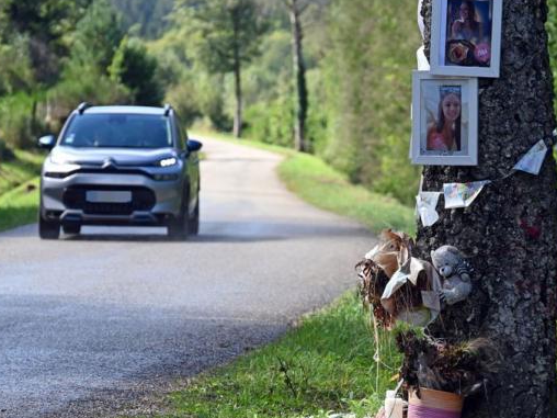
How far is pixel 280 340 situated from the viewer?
18823mm

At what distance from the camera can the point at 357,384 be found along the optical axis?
49.7ft

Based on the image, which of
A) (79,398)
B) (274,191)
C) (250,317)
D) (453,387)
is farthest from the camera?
(274,191)

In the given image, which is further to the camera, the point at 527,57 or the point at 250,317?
the point at 250,317

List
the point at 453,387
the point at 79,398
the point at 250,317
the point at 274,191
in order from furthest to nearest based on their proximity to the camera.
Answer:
the point at 274,191
the point at 250,317
the point at 79,398
the point at 453,387

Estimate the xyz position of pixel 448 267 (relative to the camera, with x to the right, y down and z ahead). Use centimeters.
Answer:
(76, 26, 1188)

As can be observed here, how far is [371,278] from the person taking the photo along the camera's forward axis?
39.7ft

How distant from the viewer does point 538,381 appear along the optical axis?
11956mm

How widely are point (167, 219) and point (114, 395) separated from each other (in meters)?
21.8

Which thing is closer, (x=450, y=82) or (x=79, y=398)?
(x=450, y=82)

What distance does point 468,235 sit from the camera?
39.7 ft

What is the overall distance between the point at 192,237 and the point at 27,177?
31.3 metres

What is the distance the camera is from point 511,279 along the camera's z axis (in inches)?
469

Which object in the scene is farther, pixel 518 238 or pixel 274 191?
pixel 274 191

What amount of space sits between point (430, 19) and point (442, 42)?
227mm

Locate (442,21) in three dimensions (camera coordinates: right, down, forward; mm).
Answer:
(750, -858, 12178)

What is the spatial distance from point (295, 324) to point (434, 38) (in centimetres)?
930

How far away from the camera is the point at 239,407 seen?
1380 centimetres

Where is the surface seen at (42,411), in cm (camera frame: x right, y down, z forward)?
(-121, 104, 1358)

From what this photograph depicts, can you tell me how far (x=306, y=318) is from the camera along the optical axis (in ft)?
70.0

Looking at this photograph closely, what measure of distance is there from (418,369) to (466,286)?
457mm

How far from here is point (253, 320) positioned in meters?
21.5

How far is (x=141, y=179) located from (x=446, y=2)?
24.1 meters
